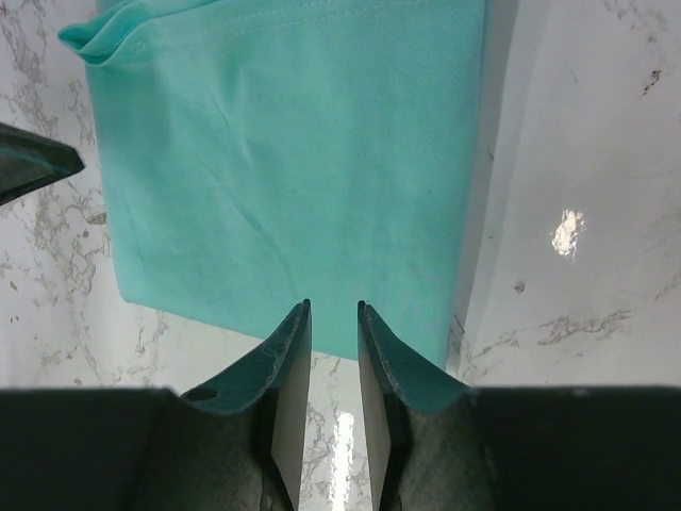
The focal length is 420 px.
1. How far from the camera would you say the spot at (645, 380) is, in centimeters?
18.5 cm
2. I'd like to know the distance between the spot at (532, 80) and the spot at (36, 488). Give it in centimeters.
19.8 cm
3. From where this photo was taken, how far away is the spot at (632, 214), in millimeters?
170 mm
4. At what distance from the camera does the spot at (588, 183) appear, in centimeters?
17.4 cm
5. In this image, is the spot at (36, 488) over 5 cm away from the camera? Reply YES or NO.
NO
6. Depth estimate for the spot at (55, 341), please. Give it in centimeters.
37.0 cm
